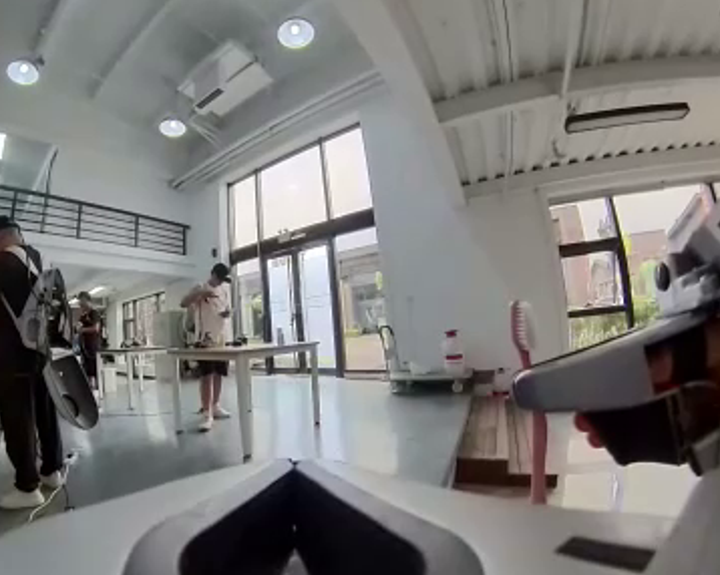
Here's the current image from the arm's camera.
- Pick the farther one: point <53, 501> or point <93, 69>.
- point <93, 69>
- How far from point <65, 469> is point <93, 69>? Use inches.
- about 214.9 in
- How far into the scene is point <487, 328>, counting from the camera? Use inches.
- about 150.2 in
- What's farther from the viewpoint: point <517, 425> or point <43, 493>?
- point <517, 425>
- point <65, 469> or point <23, 350> nearer to camera
- point <23, 350>
- How far is point <517, 425> from point <487, 328>? Use inches.
- about 56.1 in
